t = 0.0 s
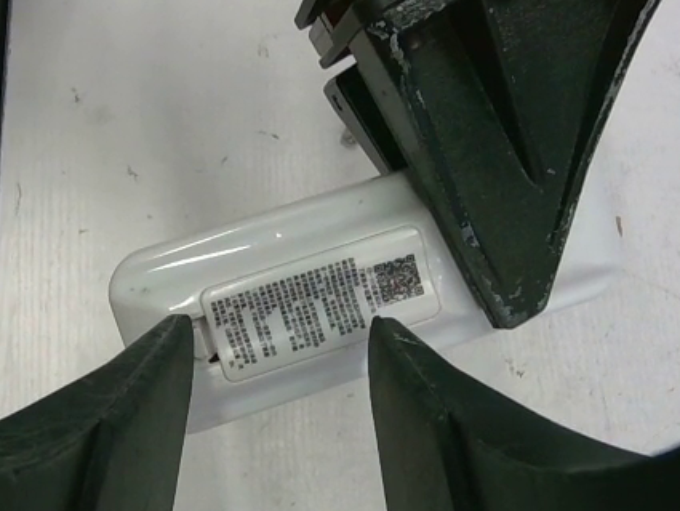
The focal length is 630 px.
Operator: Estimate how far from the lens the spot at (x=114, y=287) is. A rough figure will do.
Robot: roughly 15 centimeters
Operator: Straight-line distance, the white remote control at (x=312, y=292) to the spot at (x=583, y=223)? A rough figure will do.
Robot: roughly 7 centimeters
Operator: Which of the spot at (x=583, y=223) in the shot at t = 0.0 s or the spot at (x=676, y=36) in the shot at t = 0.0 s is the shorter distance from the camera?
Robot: the spot at (x=583, y=223) in the shot at t = 0.0 s
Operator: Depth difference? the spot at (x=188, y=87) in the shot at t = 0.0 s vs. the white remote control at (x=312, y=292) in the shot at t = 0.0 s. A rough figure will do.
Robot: roughly 19 centimeters
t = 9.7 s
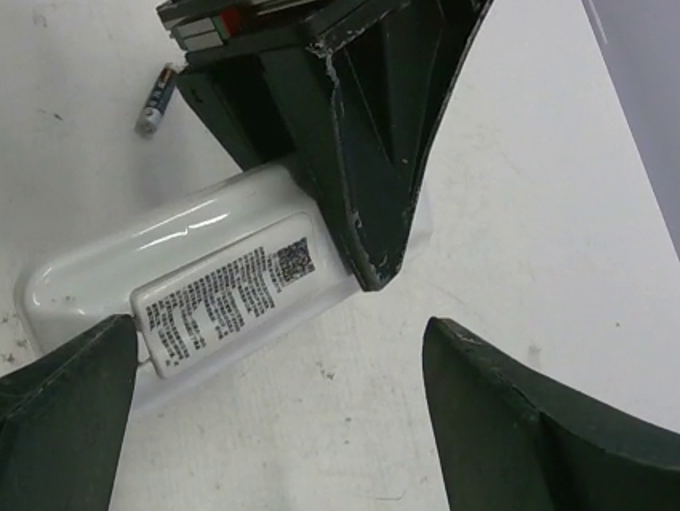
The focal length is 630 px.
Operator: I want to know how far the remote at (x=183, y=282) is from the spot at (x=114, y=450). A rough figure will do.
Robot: roughly 4 centimeters
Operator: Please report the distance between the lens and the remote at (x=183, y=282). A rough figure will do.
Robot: roughly 15 centimeters
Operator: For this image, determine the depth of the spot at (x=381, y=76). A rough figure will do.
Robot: roughly 16 centimeters
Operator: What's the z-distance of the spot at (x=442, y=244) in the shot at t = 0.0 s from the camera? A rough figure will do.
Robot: roughly 16 centimeters
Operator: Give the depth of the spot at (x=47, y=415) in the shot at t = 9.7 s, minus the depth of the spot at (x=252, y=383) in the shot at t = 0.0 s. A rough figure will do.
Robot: -6 centimeters
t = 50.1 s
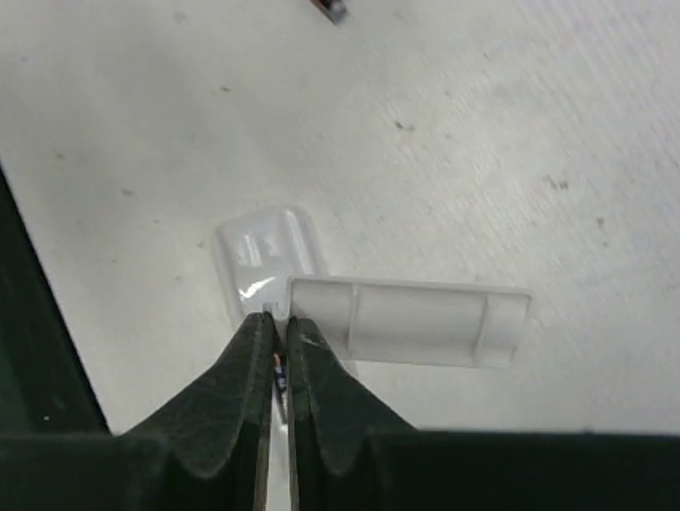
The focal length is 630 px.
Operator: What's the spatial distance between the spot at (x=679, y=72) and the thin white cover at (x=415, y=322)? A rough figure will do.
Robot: roughly 24 centimeters
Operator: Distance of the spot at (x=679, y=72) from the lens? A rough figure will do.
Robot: roughly 31 centimeters
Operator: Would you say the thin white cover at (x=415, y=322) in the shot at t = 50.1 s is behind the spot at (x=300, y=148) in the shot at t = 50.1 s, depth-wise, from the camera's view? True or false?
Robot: false
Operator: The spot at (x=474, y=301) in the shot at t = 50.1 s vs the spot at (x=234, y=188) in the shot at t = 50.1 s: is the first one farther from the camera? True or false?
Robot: false
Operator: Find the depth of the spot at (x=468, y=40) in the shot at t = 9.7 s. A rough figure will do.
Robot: roughly 18 centimeters
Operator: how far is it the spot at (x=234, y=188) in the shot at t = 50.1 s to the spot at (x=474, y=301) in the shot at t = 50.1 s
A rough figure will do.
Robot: roughly 22 centimeters
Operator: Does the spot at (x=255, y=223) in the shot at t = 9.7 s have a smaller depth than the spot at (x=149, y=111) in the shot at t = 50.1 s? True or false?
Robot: true
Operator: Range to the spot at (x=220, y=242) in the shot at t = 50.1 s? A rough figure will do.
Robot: roughly 33 centimeters
